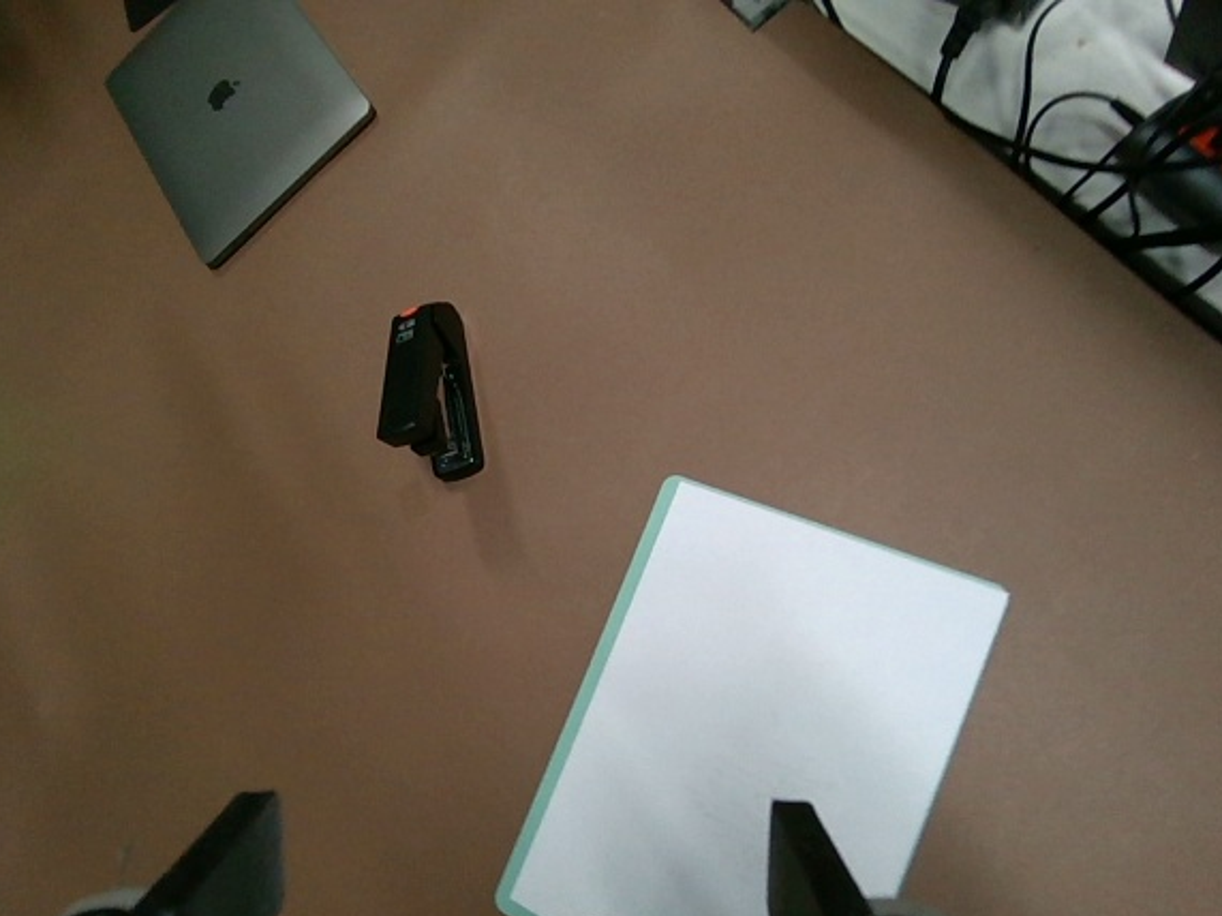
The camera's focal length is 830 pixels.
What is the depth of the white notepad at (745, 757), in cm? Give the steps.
Actual size ~ 21.9 cm
Endpoints: (581, 690), (920, 828)
Size in the image = sqrt((920 - 581)**2 + (828 - 690)**2) = 366 px
Depth = focal length * actual size / size in the image = 830 * 21.9 / 366 = 49.7 cm
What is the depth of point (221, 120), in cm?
78.7
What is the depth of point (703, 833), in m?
0.505
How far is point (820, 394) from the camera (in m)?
0.539
